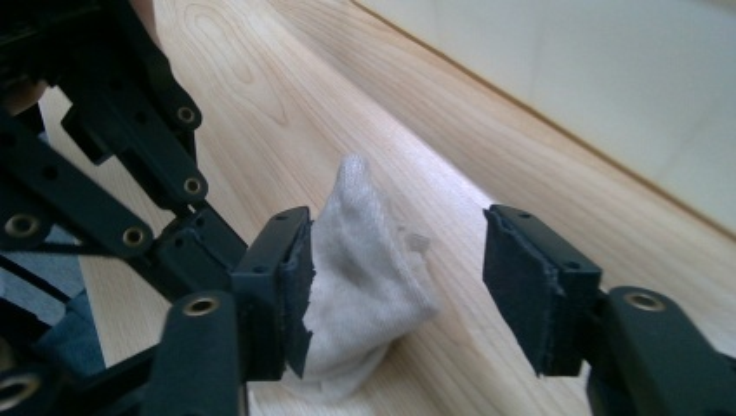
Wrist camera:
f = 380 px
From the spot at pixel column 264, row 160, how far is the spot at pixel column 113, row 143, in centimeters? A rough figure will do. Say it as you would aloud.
Nine centimetres
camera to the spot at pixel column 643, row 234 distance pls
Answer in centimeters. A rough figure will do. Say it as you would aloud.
Fourteen centimetres
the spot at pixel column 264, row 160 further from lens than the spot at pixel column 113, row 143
Yes
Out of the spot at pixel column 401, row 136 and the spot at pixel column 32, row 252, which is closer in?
The spot at pixel column 32, row 252
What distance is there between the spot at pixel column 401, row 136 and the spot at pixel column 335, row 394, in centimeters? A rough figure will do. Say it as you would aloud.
Twelve centimetres
